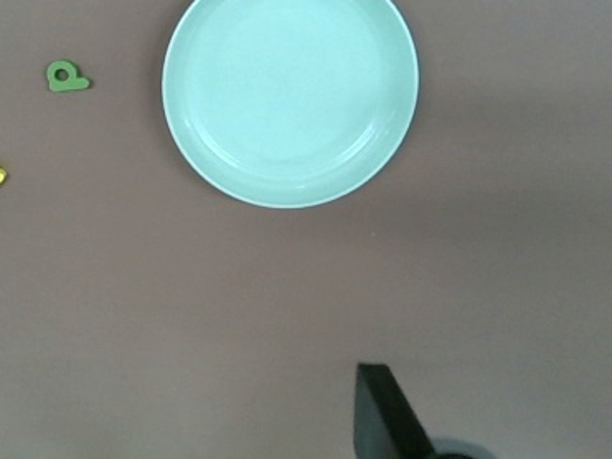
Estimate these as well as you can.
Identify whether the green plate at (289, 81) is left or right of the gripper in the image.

Pretty sure it's right.

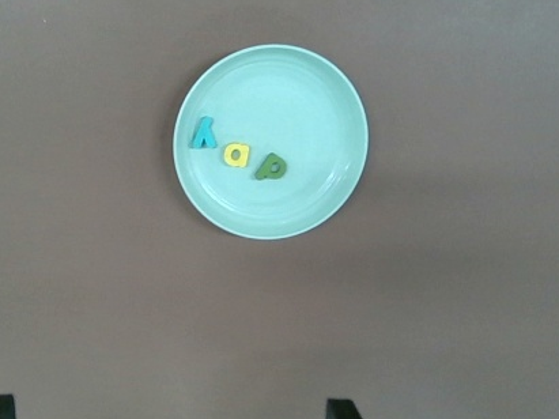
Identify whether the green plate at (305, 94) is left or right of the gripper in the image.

Pretty sure it's right.

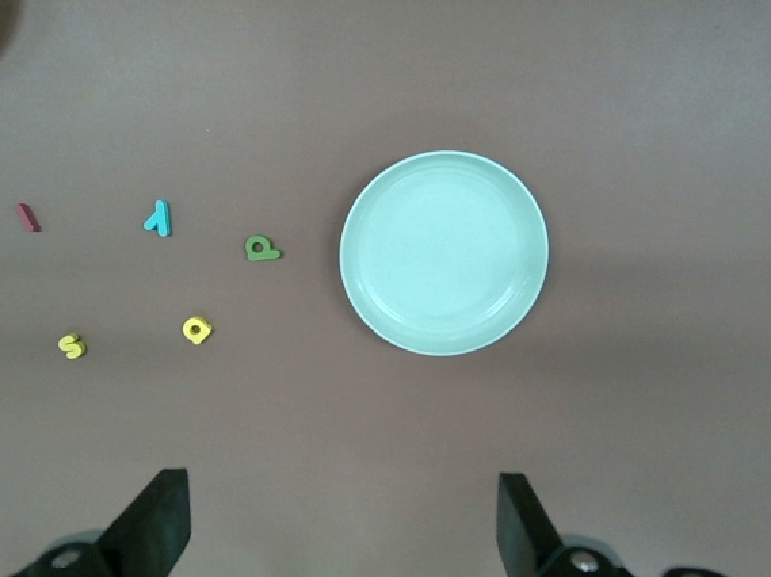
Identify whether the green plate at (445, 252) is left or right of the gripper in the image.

Pretty sure it's right.

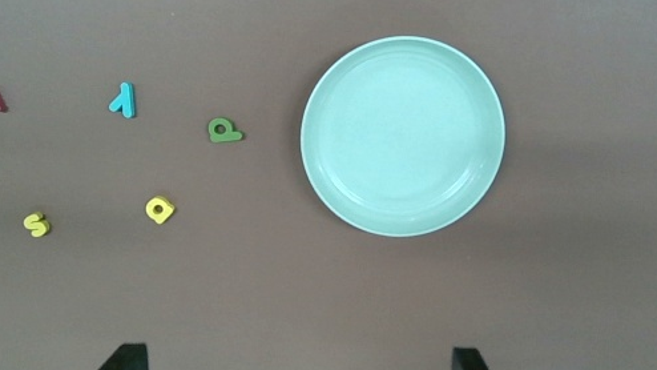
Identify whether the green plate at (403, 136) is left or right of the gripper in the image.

Pretty sure it's right.

